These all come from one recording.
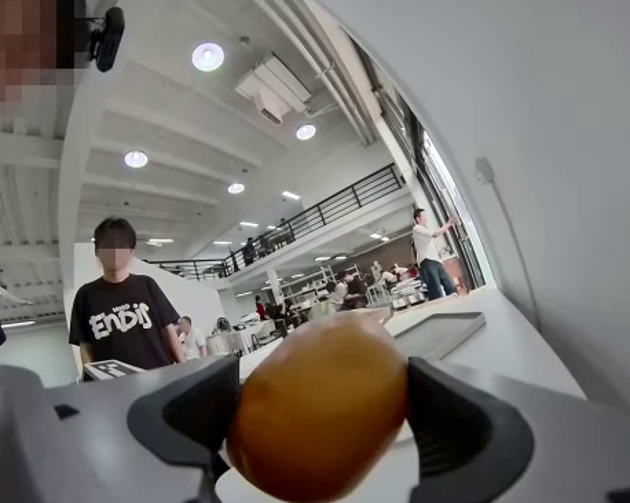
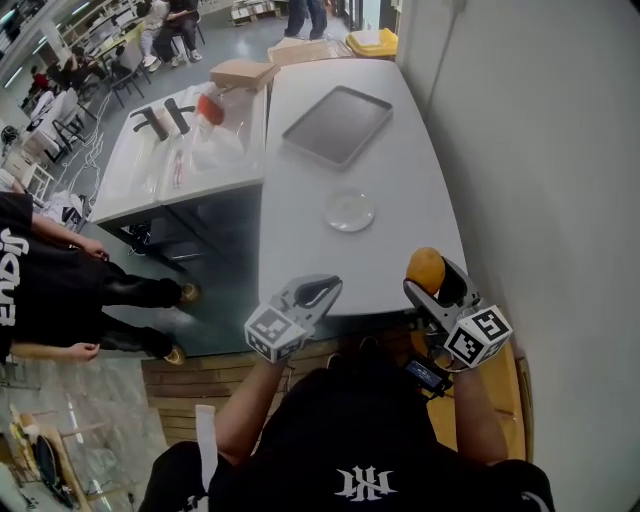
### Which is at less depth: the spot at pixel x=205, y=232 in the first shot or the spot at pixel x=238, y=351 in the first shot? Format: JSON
{"result": "spot at pixel x=238, y=351 in the first shot"}

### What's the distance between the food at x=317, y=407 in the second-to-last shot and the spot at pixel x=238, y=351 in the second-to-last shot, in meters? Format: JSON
{"result_m": 4.30}

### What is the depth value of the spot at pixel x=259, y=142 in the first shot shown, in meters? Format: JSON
{"result_m": 5.26}

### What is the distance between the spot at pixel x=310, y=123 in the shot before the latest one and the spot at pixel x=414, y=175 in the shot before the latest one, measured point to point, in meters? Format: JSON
{"result_m": 3.00}

